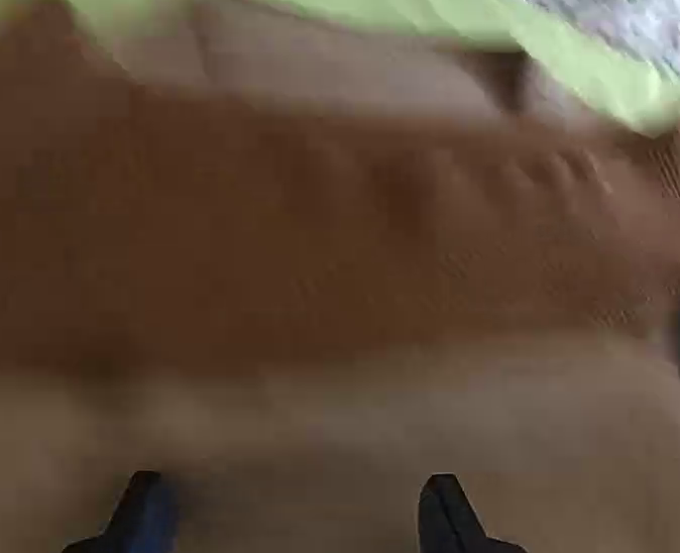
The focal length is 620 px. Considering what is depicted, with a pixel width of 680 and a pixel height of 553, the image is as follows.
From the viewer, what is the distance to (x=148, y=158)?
160 mm

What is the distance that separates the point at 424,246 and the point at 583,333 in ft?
0.199

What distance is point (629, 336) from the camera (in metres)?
0.197

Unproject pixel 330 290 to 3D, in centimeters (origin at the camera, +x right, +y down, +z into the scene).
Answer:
(-0.2, 0.4, 16.2)

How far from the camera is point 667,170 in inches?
10.98

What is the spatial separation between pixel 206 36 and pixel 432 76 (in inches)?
4.12

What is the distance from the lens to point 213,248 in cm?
15.4

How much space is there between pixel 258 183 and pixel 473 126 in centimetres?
9.9

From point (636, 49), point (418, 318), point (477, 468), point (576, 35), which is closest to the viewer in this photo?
point (477, 468)

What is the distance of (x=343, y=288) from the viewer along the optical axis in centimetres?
16.4

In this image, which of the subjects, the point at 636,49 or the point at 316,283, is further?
the point at 636,49

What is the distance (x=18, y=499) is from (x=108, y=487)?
1.9 centimetres

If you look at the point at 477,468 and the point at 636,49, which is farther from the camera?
the point at 636,49

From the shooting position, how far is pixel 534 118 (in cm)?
25.4

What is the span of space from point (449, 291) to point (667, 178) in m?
0.173

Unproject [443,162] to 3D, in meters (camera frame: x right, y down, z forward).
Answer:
(0.034, -0.038, 0.203)

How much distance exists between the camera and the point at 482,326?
0.580ft

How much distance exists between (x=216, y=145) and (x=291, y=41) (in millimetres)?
68

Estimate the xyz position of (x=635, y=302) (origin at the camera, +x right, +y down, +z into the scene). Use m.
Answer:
(0.108, 0.008, 0.210)

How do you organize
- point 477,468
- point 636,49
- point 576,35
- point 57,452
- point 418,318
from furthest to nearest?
1. point 636,49
2. point 576,35
3. point 418,318
4. point 477,468
5. point 57,452

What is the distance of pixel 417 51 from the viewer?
0.254m

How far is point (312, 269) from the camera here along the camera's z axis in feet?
0.535

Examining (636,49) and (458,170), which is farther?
(636,49)
